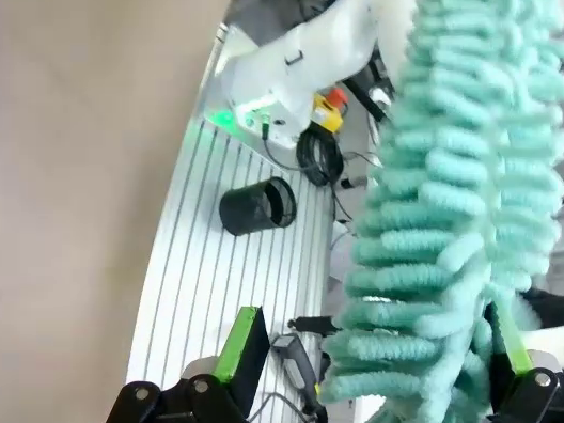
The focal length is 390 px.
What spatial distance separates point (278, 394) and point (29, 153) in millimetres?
605

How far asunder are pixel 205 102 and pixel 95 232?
16.23 inches

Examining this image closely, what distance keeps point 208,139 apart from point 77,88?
370 millimetres

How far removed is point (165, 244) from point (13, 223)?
35.4 centimetres

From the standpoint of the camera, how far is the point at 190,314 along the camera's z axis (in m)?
0.641

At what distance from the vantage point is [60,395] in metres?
0.282

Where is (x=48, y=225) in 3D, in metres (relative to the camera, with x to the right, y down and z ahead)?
(-0.214, 0.014, 0.311)

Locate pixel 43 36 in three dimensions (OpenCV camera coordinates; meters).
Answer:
(-0.246, -0.180, 0.317)

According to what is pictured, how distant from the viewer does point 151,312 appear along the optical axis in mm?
574

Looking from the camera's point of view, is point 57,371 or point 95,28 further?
point 95,28

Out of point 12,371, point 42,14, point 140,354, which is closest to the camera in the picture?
point 12,371

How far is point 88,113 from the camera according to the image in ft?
1.204

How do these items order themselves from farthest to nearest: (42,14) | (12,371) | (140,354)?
(140,354), (42,14), (12,371)

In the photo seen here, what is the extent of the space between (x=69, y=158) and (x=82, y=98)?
70 mm

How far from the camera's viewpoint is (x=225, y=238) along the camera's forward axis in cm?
72.4

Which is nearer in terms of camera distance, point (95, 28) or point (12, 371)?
point (12, 371)

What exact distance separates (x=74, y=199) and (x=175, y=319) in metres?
0.337

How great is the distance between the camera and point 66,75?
34.5cm

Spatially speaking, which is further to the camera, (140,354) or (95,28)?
(140,354)

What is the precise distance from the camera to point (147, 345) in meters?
0.553

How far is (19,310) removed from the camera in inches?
10.59

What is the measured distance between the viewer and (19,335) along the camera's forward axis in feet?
0.862

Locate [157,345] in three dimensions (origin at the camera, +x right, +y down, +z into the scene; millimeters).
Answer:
(-198, 215, 571)
